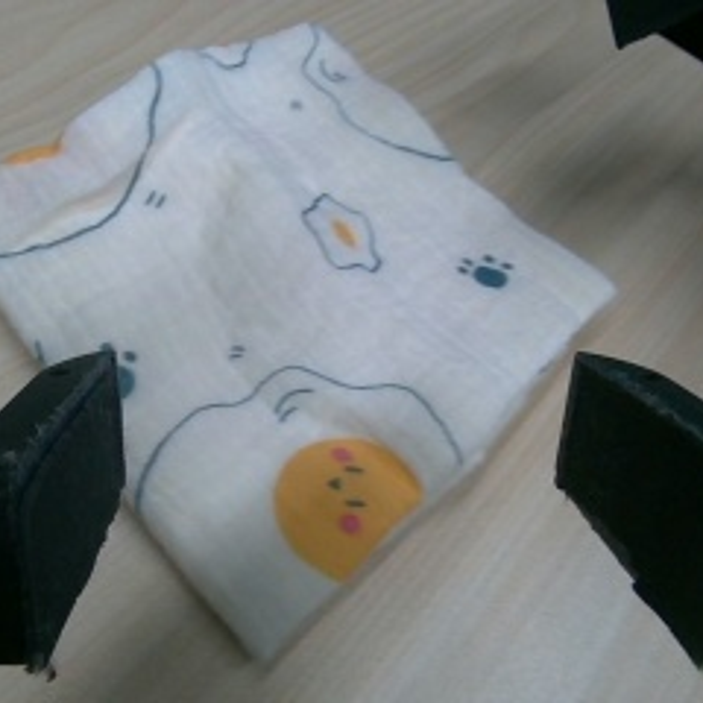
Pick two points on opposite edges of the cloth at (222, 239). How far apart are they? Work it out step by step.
Real size ~ 14.0 cm
Edge pixels: (98, 104), (448, 487)
Size in pixels = sqrt((448 - 98)**2 + (487 - 104)**2) = 519 px
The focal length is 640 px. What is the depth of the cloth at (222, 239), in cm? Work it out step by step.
Depth = focal length * real size / size in pixels = 640 * 14.0 / 519 = 17.3 cm
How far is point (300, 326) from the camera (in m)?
0.17
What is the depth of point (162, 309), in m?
0.16
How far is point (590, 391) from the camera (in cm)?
8.8
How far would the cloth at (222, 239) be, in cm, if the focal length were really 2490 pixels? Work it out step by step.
Depth = focal length * real size / size in pixels = 2490 * 14.0 / 519 = 67.2 cm
